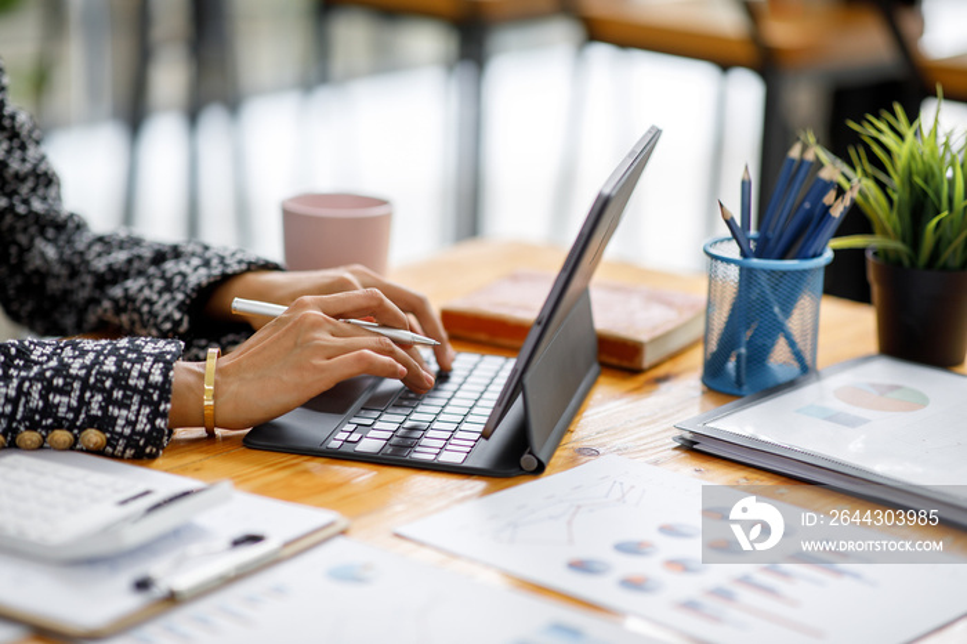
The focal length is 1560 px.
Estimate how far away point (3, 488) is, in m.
0.92
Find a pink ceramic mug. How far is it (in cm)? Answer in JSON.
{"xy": [336, 231], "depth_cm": 125.4}
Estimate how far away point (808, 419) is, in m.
1.06
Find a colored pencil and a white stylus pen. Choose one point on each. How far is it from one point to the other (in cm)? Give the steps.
Colored pencil: pixel (779, 187), depth ≈ 112.8 cm
White stylus pen: pixel (376, 328), depth ≈ 108.6 cm
Offset in the image plane ≈ 30.7 cm
Depth offset = 112.8 - 108.6 = 4.2 cm
Distance = sqrt(offset in the image plane^2 + depth offset^2) = sqrt(30.7^2 + 4.2^2) = 31.0 cm
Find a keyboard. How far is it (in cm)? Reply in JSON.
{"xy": [427, 413], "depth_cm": 106.7}
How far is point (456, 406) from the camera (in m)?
1.08
